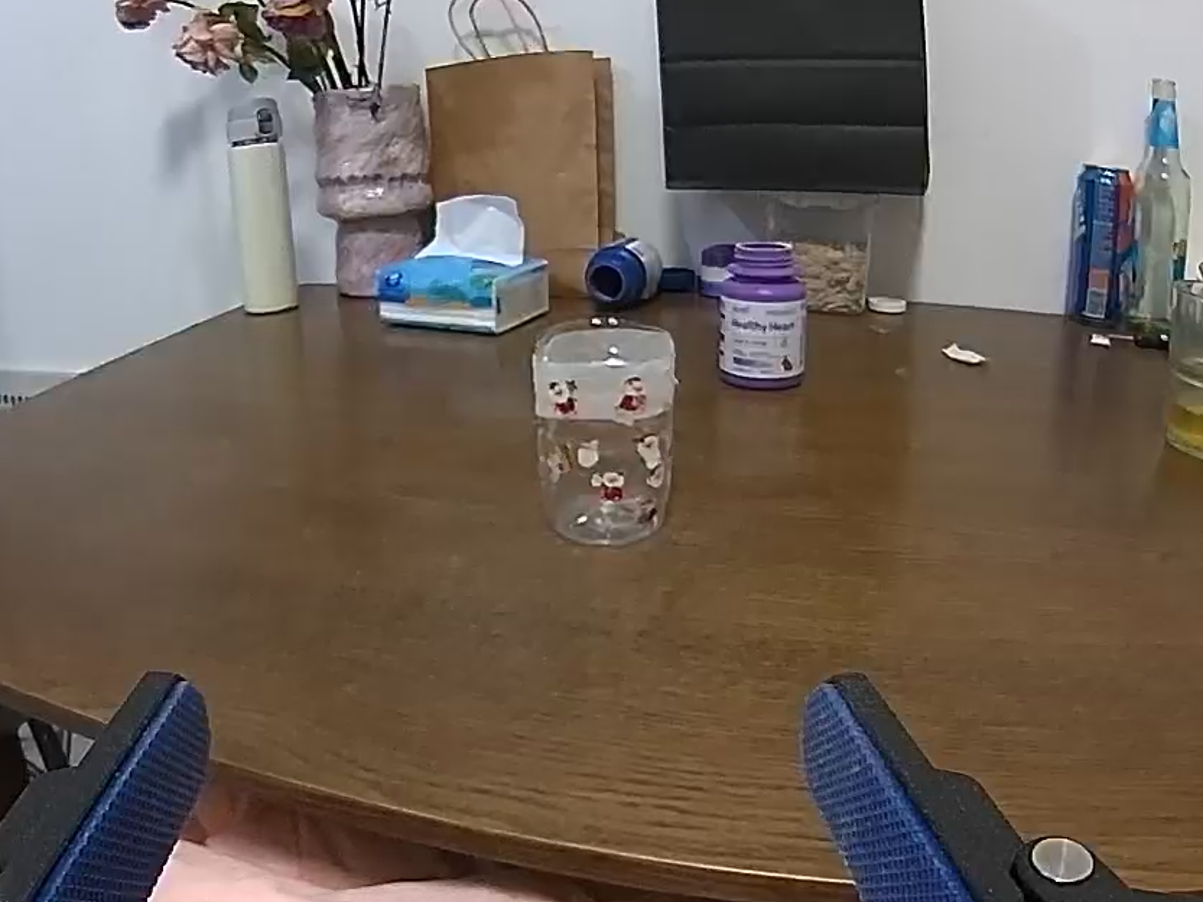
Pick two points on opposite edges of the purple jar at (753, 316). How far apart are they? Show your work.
Physical size ≈ 6.5 cm
Opposite edges: (718, 316), (808, 316)
Size in the image = 808 − 718 = 90 px
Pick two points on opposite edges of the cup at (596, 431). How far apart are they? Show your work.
Physical size ≈ 6.3 cm
Opposite edges: (533, 431), (673, 431)
Size in the image = 673 − 533 = 140 px
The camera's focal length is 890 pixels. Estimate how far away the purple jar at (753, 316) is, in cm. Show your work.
Depth = focal length × physical size ÷ size in the image = 890 × 6.5 ÷ 90 = 64.3 cm
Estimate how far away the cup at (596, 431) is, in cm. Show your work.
Depth = focal length × physical size ÷ size in the image = 890 × 6.3 ÷ 140 = 40.0 cm
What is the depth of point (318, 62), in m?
0.903
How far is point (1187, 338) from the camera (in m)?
0.460
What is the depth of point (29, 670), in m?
0.332
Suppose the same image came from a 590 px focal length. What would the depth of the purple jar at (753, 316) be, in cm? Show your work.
Depth = focal length × physical size ÷ size in the image = 590 × 6.5 ÷ 90 = 42.6 cm
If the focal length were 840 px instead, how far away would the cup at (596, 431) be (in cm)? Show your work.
Depth = focal length × physical size ÷ size in the image = 840 × 6.3 ÷ 140 = 37.8 cm
